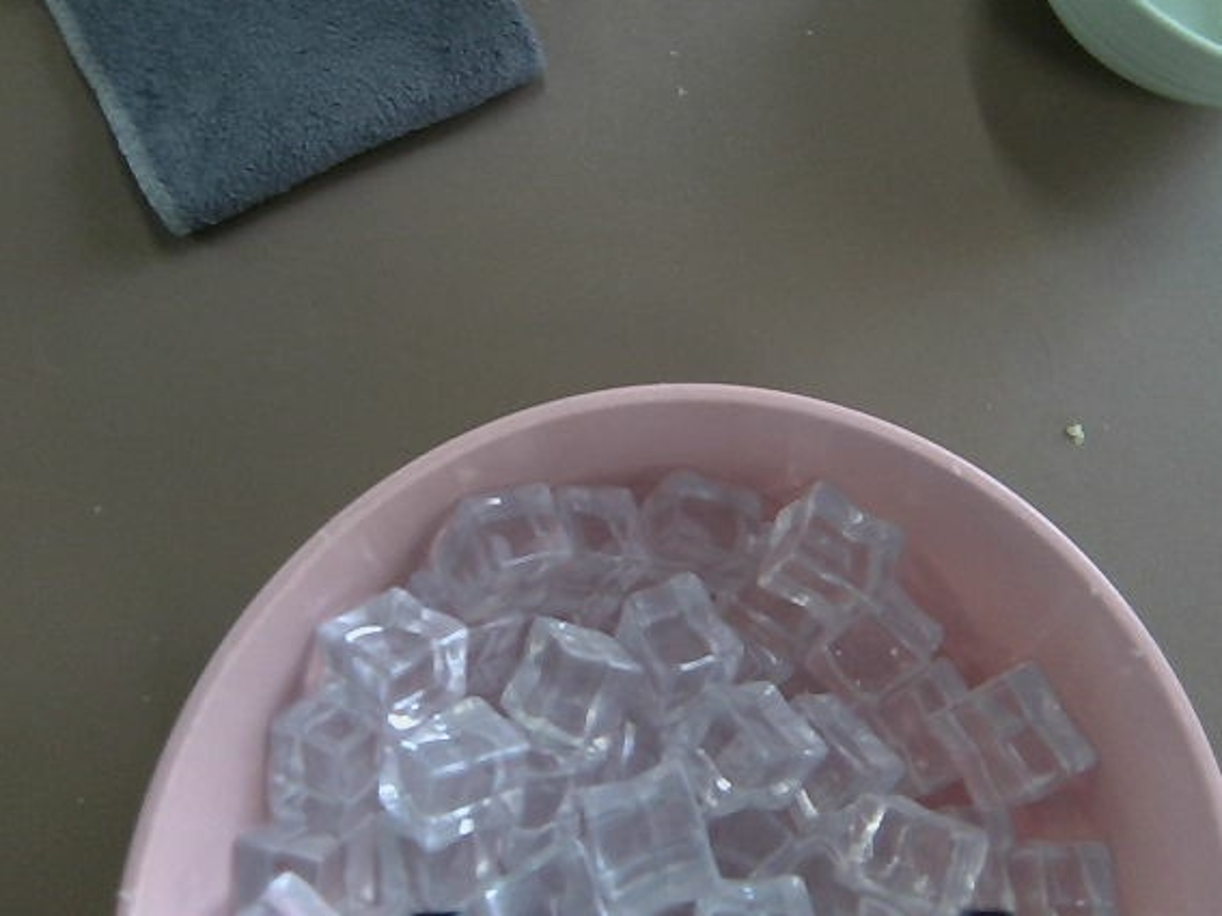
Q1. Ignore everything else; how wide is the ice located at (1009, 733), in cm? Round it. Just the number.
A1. 3

